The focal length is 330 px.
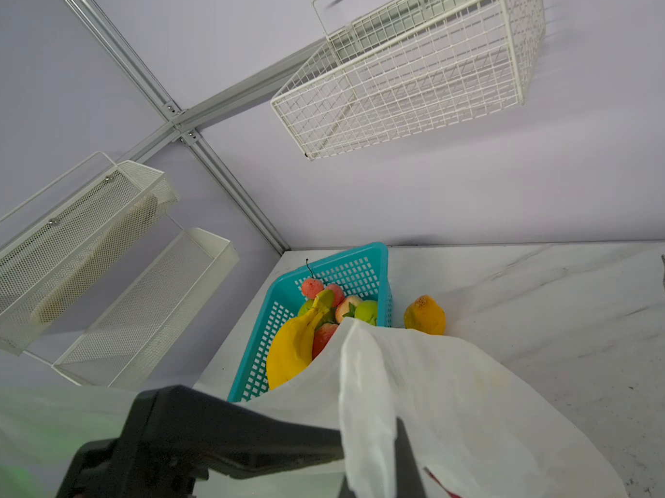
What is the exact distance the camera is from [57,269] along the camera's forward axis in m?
0.543

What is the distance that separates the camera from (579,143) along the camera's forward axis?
1.294 feet

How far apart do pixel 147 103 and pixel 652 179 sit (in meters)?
0.927

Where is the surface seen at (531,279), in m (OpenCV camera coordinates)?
(0.319, 0.045, 0.479)

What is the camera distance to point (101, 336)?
0.679 meters

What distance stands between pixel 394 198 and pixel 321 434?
55.3cm

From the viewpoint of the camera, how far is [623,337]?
0.358m

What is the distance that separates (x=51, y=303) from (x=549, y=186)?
76.2 centimetres

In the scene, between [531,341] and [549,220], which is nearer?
[531,341]

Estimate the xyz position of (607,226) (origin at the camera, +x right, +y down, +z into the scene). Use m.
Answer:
(0.427, -0.033, 0.448)

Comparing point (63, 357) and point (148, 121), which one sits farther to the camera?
point (148, 121)

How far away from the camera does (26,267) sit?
0.613m

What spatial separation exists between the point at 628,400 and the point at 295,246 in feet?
2.652

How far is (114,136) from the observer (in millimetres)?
724

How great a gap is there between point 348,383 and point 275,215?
0.859 m

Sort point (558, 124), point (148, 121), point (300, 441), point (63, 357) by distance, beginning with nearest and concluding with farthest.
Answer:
point (300, 441), point (558, 124), point (63, 357), point (148, 121)

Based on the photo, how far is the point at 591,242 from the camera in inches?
18.54

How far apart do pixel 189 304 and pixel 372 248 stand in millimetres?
369

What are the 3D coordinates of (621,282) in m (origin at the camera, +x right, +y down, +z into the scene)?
(0.402, 0.044, 0.399)

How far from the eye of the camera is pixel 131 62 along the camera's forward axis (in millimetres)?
725

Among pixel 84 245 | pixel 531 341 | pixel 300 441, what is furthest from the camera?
pixel 84 245

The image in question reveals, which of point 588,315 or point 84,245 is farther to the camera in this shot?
point 84,245

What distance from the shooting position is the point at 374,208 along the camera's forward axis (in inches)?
27.26
